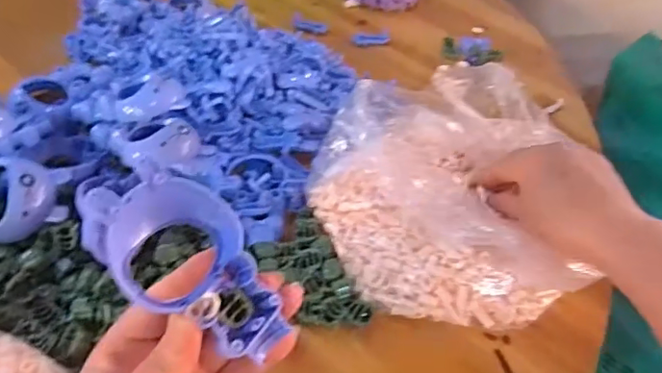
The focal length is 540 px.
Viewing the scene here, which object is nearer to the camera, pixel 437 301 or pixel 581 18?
pixel 437 301

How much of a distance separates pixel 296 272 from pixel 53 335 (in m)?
0.157

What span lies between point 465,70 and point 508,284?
182 millimetres

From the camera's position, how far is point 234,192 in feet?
1.368

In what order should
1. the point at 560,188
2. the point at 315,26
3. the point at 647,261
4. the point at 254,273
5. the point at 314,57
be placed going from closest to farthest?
the point at 254,273
the point at 647,261
the point at 560,188
the point at 314,57
the point at 315,26

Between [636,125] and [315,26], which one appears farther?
[315,26]

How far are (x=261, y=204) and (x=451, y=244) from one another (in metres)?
0.144

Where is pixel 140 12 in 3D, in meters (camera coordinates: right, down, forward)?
(-0.208, -0.191, 0.597)

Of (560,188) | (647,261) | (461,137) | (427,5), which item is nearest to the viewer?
(647,261)

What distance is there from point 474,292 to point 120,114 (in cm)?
30.8

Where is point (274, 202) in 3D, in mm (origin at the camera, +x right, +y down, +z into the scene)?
(-43, 12, 421)

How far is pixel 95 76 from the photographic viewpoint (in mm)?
492

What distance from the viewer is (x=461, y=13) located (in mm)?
695

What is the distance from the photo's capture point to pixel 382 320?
371 mm

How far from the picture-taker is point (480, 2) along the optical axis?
0.728 m

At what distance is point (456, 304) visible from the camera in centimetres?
36.9

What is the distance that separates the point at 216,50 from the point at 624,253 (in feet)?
1.230

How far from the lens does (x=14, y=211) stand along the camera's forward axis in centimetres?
36.8

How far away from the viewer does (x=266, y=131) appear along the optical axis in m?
0.480

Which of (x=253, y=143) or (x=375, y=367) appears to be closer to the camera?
(x=375, y=367)

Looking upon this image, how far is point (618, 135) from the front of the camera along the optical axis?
61.5 centimetres

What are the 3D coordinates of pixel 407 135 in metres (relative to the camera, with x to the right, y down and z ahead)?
(0.059, -0.040, 0.420)

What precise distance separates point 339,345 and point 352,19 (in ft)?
1.430
